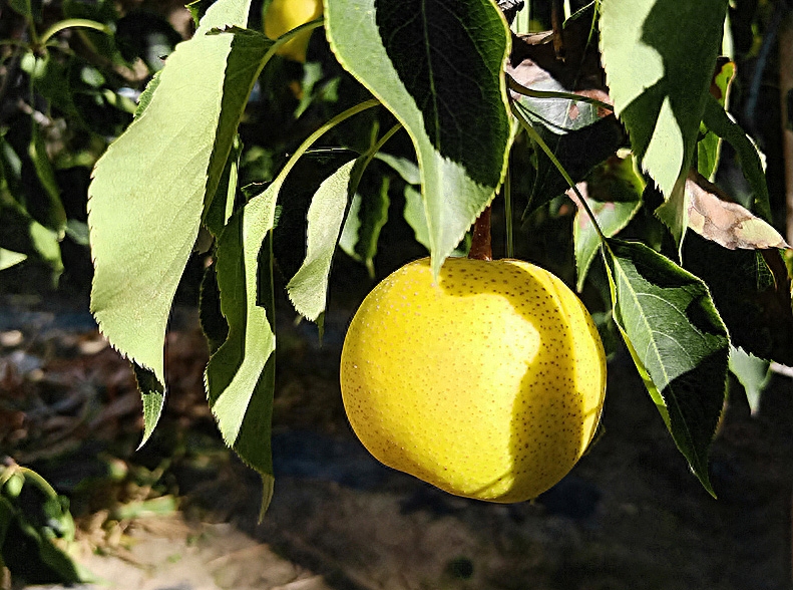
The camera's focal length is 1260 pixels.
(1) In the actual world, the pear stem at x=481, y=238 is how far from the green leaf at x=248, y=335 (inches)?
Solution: 3.3
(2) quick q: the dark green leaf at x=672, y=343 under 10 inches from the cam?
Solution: No.
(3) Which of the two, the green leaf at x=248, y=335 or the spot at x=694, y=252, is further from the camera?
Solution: spot at x=694, y=252
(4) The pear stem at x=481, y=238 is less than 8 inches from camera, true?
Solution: No.
